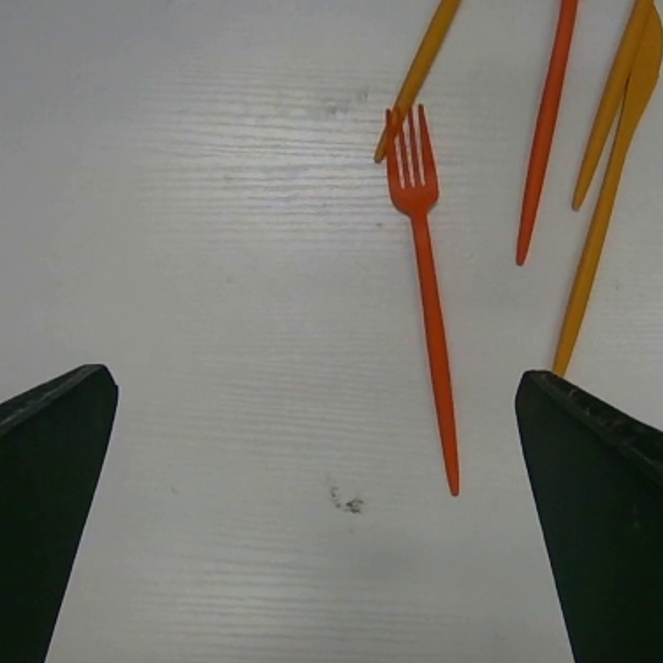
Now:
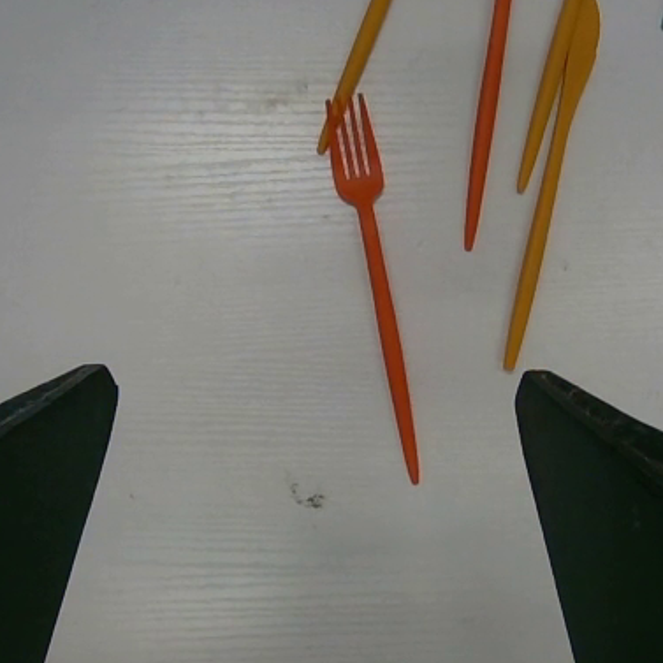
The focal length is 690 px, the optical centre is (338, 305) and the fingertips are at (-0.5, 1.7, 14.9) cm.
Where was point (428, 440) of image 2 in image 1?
[470, 452]
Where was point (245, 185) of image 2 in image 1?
[301, 190]
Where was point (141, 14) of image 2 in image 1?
[208, 19]
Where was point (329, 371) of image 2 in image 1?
[375, 378]
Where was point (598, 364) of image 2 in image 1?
[647, 386]
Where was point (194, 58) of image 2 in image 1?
[258, 64]
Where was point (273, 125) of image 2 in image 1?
[332, 132]
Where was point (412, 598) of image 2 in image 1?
[445, 608]
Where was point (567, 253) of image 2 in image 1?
[620, 273]
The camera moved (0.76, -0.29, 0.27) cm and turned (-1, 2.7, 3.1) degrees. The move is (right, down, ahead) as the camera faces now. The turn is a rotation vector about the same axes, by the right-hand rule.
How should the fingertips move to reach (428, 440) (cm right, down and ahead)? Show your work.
Same point in image 1: (470, 452)
Lens distortion: small
With the camera's turn undone = (470, 452) rotated by (1, -2.7, -3.1) degrees = (444, 432)
Disparity in x = 444 - 428 = 16 px
Pixels from centre = 444 - 338 = 106 px
Depth = (focal length * move right - pixels from centre * move ahead) / disparity = (690 * 0.76 - 106 * 0.27) / 16 = (524.4 - 28.62) / 16 = 495.78 / 16 = 31.0 cm
Right of the camera = (x - centre x) * depth / focal length = (428 - 338) * 31.0 / 690 = 4.0 cm
Down from the camera = (y - centre y) * depth / focal length = (440 - 305) * 31.0 / 690 = 6.1 cm
Offset = (right, down, depth) - fingertips = (4.0, 6.1, 31.0) - (-0.5, 1.7, 14.9) = (4.5, 4.4, 16.1) cm
Would closing now pinch that exact spot? no
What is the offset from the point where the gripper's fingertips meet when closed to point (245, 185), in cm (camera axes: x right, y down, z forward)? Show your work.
Same point in image 1: (301, 190)
Lens distortion: small
With the camera's turn undone = (301, 190) rotated by (1, -2.7, -3.1) degrees = (262, 180)
Disparity in x = 262 - 245 = 17 px
Pixels from centre = 262 - 338 = -76 px
Depth = (focal length * move right - pixels from centre * move ahead) / disparity = (690 * 0.76 - (-76) * 0.27) / 17 = (524.4 - (-20.52)) / 17 = 544.92 / 17 = 32.1 cm
Right of the camera = (x - centre x) * depth / focal length = (245 - 338) * 32.1 / 690 = -4.3 cm
Down from the camera = (y - centre y) * depth / focal length = (185 - 305) * 32.1 / 690 = -5.6 cm
Offset = (right, down, depth) - fingertips = (-4.3, -5.6, 32.1) - (-0.5, 1.7, 14.9) = (-3.8, -7.3, 17.2) cm
Would closing now pinch that exact spot? no
